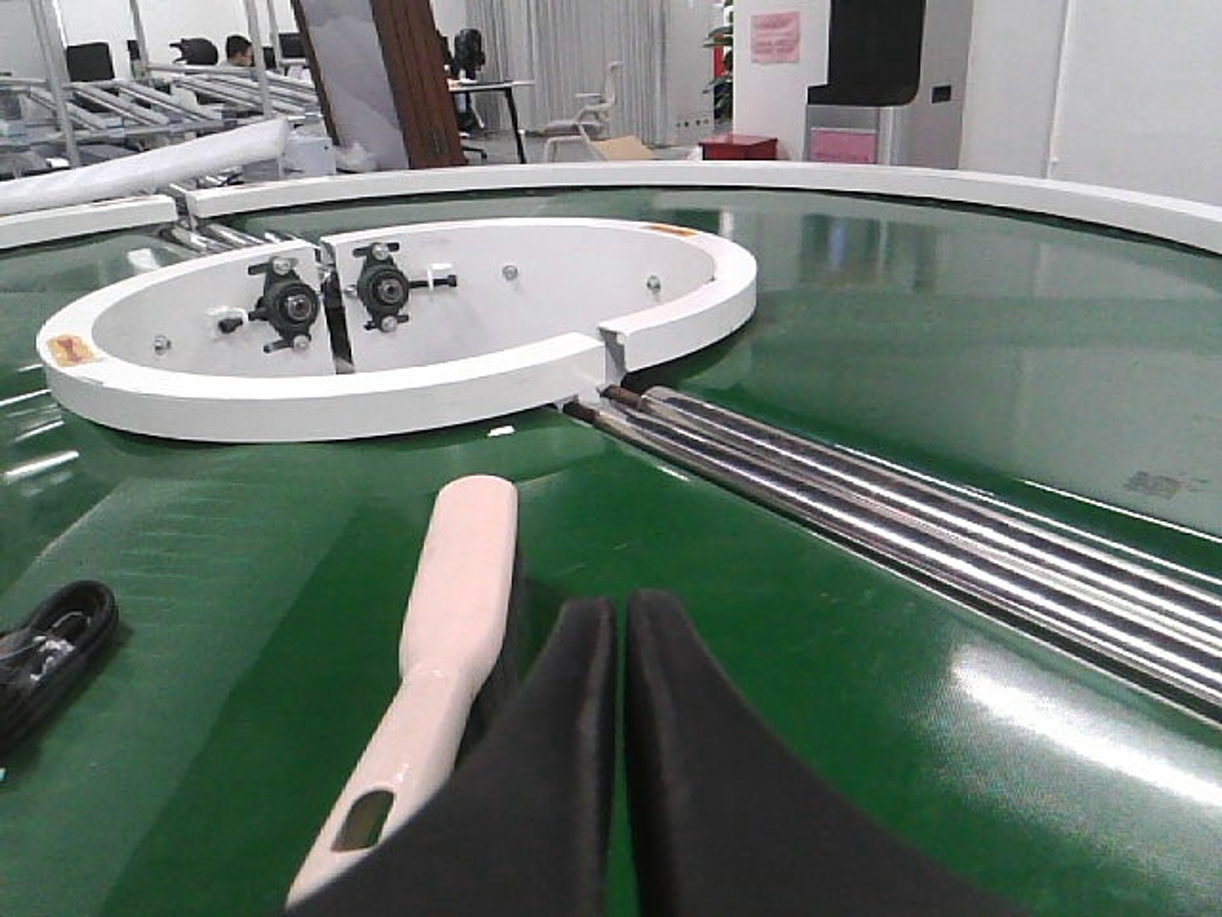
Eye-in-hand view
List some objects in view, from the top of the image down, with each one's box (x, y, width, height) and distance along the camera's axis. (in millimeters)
white tube: [0, 120, 290, 96]; 1802 mm
white ring-shaped tray: [36, 218, 720, 223]; 1178 mm
black plastic part: [357, 254, 55, 69]; 1123 mm
metal rod: [638, 386, 584, 265]; 424 mm
metal rod: [592, 405, 630, 315]; 409 mm
white plastic handle: [288, 476, 229, 428]; 351 mm
black plastic part: [0, 581, 118, 174]; 400 mm

